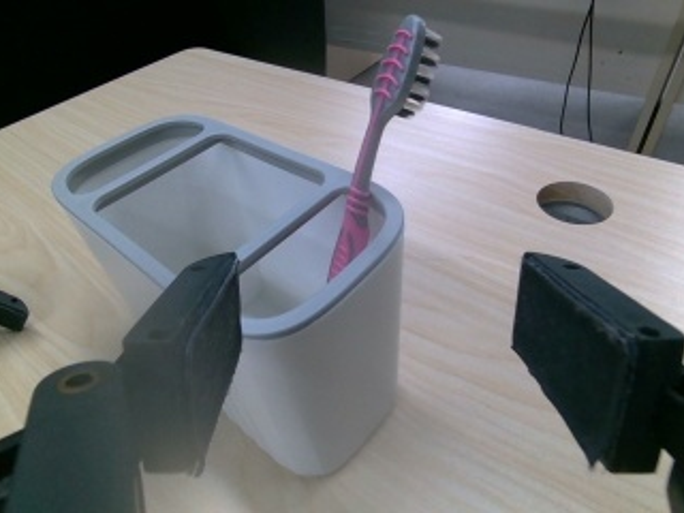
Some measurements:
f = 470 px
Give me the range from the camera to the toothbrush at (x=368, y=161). I'd say 0.159 m.
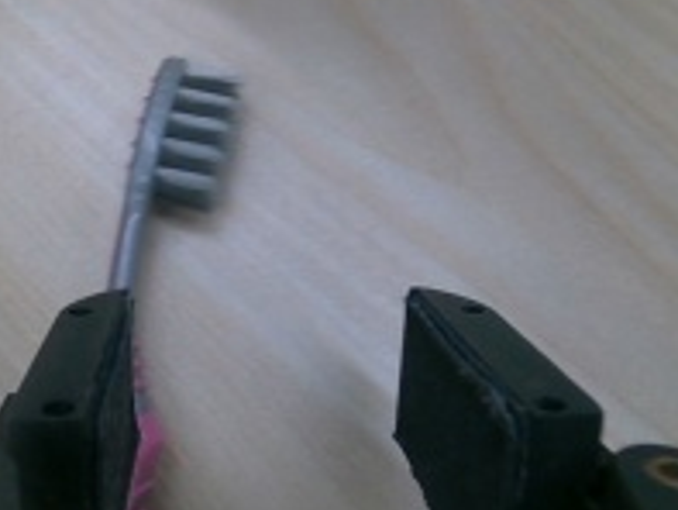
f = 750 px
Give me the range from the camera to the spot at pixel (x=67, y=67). I'd say 0.153 m.
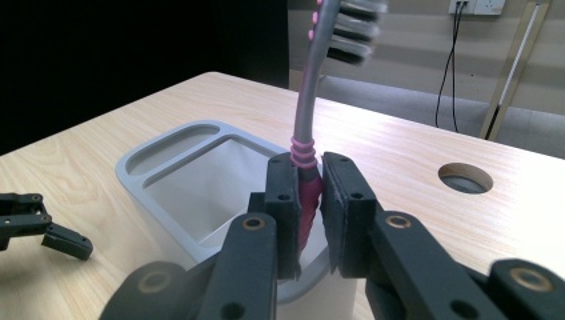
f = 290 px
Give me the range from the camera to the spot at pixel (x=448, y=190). I'd say 0.287 m.
